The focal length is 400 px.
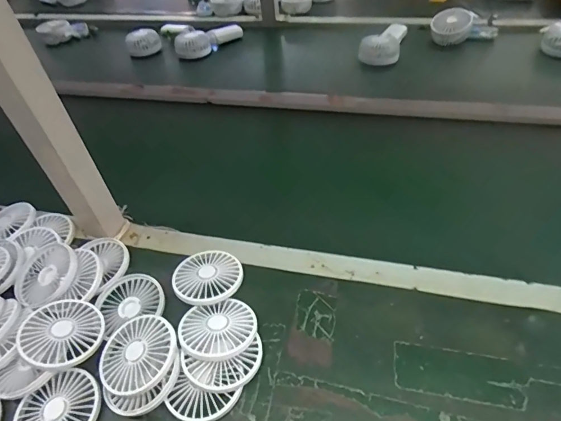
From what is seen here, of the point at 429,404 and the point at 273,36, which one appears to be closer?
the point at 429,404

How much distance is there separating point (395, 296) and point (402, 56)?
2.163 feet

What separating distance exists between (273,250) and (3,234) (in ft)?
1.305

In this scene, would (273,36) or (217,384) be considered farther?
(273,36)

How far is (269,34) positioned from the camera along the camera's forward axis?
1062 mm

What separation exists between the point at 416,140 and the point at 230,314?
0.549m

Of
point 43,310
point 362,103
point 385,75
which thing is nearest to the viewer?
point 43,310

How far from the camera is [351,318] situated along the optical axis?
0.466 meters

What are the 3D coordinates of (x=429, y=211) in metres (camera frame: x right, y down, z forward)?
(0.320, 0.003, 0.847)

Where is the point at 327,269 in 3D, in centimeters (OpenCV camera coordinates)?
(6.2, 7.8, 52.2)

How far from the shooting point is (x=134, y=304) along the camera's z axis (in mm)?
502

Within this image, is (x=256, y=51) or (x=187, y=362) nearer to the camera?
(x=187, y=362)

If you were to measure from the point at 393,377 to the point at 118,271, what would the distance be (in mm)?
364

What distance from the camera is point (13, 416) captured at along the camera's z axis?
427 mm

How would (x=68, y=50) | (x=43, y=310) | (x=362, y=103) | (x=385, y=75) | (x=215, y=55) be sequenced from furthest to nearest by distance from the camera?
(x=68, y=50) → (x=215, y=55) → (x=385, y=75) → (x=362, y=103) → (x=43, y=310)

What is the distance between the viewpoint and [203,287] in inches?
19.14

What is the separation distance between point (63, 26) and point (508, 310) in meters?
1.289

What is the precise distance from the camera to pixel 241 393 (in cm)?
42.1

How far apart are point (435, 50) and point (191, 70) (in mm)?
607

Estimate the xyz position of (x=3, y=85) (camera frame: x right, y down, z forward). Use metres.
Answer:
(-0.437, -0.196, 0.625)

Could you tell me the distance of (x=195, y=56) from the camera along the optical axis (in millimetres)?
998

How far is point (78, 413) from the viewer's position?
0.421m

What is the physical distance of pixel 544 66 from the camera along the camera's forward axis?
2.929 feet
